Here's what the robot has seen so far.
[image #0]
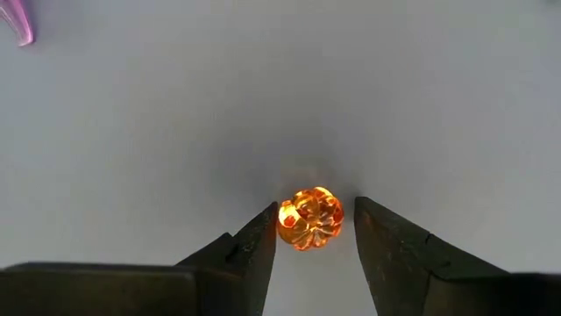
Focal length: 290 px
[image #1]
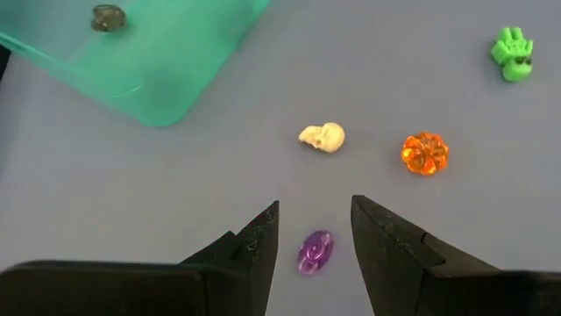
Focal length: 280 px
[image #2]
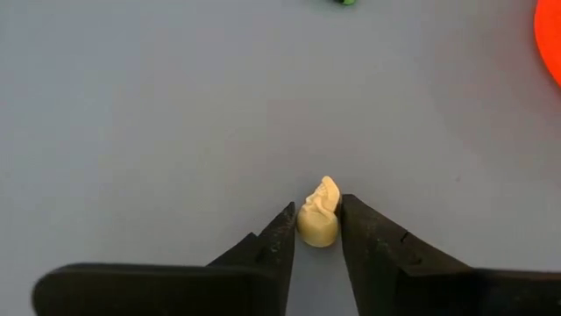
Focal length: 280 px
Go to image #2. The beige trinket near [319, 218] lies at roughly 10 centimetres from the camera.
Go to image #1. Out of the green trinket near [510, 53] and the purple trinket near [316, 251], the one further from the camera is the green trinket.
